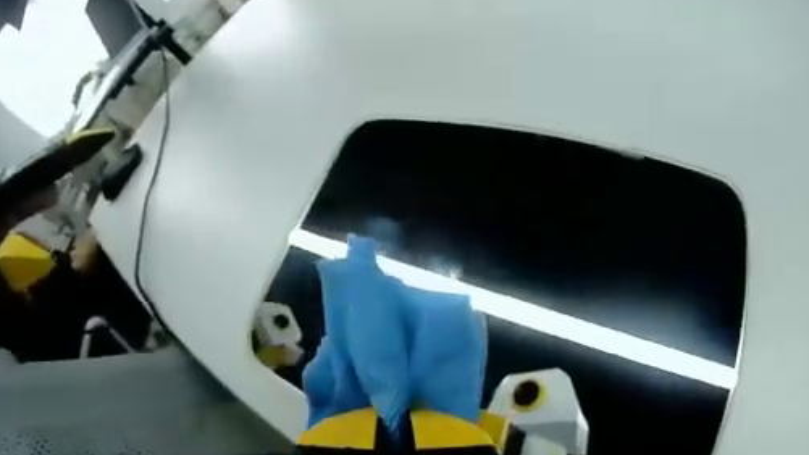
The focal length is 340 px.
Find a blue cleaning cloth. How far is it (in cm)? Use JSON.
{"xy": [401, 347], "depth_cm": 11.5}
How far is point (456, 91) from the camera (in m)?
0.194
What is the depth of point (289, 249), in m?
0.192
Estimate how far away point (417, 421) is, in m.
0.096
